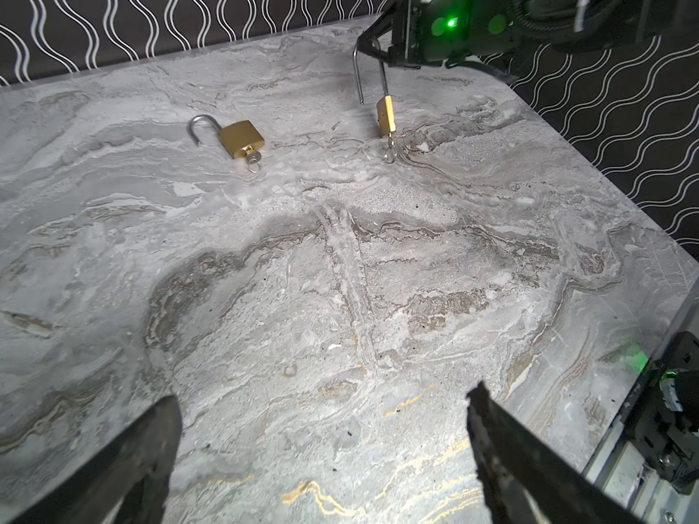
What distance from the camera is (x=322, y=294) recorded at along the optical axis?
1.101 feet

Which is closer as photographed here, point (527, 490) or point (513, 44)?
point (527, 490)

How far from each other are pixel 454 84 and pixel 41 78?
0.665 m

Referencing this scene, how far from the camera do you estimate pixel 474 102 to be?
0.560 meters

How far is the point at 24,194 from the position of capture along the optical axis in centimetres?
28.5

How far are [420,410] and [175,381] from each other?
0.241 m

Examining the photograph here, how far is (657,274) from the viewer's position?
0.493 m

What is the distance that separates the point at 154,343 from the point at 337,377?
0.181 meters

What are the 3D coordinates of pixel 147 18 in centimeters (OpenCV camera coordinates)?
(-29.9, -33.6, 39.1)

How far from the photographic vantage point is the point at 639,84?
0.515m

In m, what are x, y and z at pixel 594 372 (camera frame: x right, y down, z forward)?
(0.298, 0.125, 0.392)

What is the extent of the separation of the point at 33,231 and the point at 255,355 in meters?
0.259

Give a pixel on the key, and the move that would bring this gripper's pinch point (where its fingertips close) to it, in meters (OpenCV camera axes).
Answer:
(389, 147), offset (0.068, -0.214, 0.360)

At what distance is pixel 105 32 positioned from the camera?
1.222 feet

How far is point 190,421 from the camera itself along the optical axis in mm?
257

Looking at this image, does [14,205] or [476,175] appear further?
[476,175]

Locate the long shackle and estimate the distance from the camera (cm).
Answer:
(386, 115), 42.0 cm

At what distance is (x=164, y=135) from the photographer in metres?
0.358

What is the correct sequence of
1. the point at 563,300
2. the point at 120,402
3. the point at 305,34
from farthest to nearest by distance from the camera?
the point at 305,34 → the point at 563,300 → the point at 120,402
